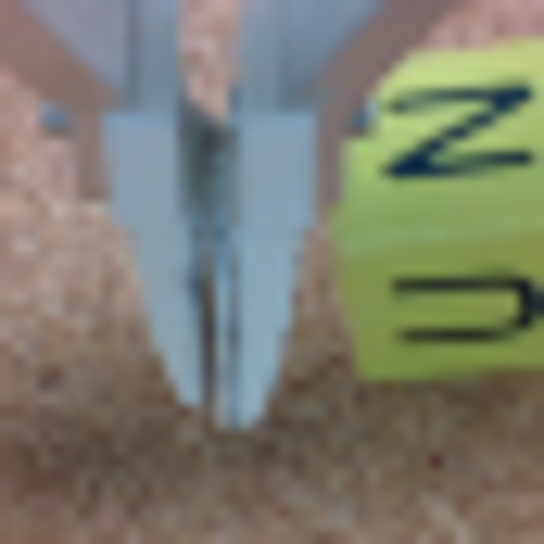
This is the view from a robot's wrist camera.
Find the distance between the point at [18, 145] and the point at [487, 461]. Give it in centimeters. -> Roughly 10.9 cm
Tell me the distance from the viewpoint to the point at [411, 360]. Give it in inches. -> Roughly 7.7 in
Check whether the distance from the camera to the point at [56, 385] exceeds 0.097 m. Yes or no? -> Yes
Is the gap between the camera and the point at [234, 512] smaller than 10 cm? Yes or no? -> No
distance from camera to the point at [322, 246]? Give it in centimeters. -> Roughly 21.9 cm
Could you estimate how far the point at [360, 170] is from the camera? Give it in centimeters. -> Roughly 18.0 cm
